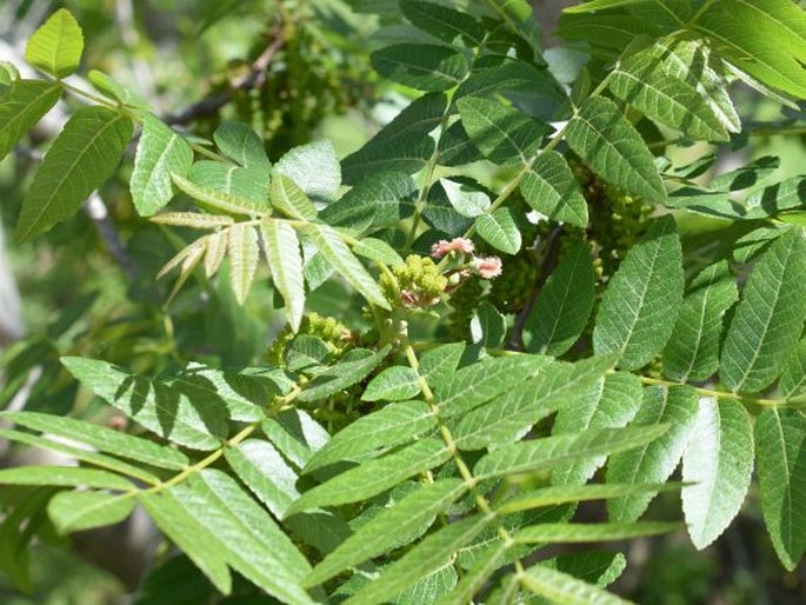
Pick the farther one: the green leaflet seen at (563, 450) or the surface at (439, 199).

surface at (439, 199)

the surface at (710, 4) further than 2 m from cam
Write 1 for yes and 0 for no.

0

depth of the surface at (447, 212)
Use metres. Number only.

0.758

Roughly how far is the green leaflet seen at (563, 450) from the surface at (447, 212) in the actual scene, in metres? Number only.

0.202

